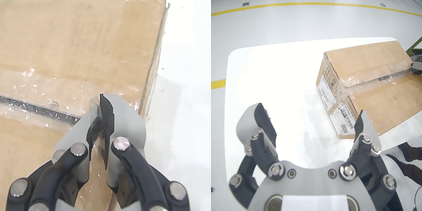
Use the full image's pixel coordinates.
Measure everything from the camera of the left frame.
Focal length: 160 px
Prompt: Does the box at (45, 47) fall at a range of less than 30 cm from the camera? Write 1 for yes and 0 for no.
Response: 1

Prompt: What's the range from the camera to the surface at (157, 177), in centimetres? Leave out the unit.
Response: 7.5

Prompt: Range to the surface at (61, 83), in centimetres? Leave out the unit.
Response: 15.2

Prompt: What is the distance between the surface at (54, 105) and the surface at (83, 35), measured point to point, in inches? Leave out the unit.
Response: 2.9

